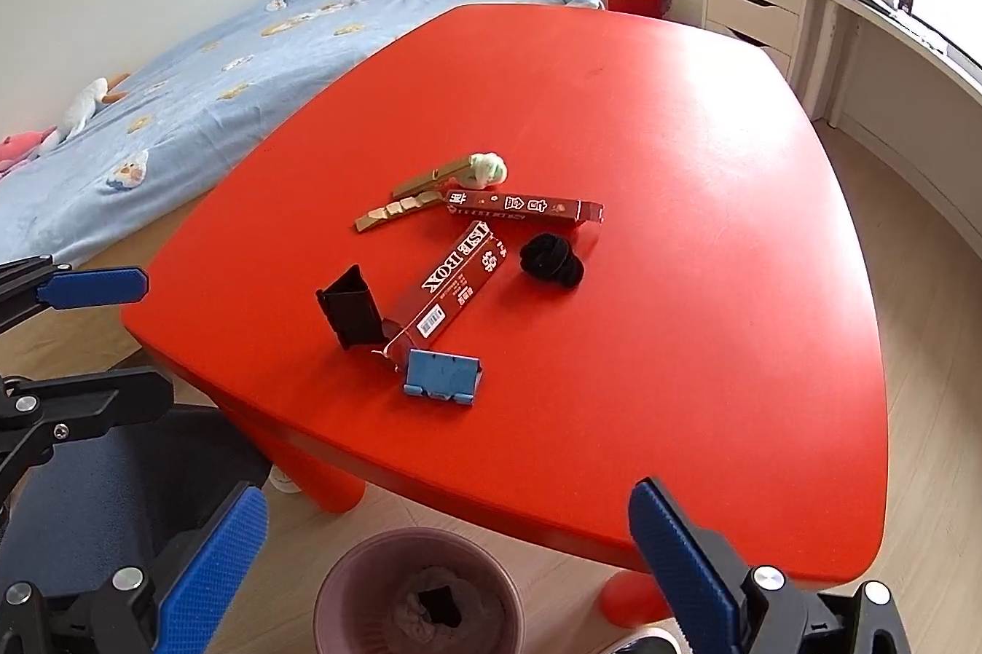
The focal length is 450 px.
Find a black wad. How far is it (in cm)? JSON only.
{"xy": [551, 259], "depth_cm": 21.8}
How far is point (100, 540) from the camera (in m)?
0.215
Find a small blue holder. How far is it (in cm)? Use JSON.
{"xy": [444, 379], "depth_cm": 19.7}
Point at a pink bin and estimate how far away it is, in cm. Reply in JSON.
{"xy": [420, 625], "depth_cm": 52.4}
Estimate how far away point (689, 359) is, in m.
0.193
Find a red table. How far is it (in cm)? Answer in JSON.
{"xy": [701, 341], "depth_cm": 19.7}
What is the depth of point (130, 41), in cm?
98.3
